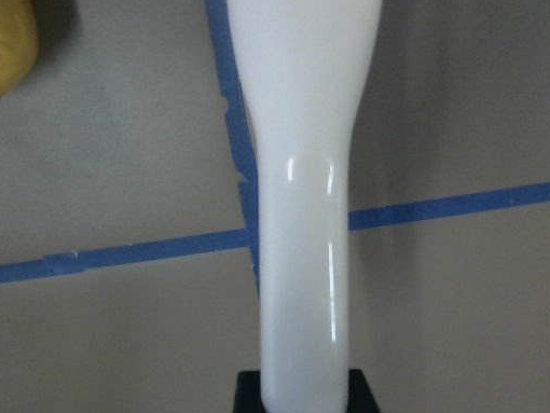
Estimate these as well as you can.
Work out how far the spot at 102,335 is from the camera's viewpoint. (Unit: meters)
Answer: 0.257 meters.
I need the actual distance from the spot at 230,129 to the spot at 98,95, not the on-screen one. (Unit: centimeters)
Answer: 5.6 centimeters.
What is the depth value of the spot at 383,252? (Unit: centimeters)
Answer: 24.2 centimeters.
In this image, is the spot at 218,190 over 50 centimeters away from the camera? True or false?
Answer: False.
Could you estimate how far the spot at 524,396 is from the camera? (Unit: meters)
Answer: 0.284 meters.
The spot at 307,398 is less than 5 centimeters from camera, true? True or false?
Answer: False.
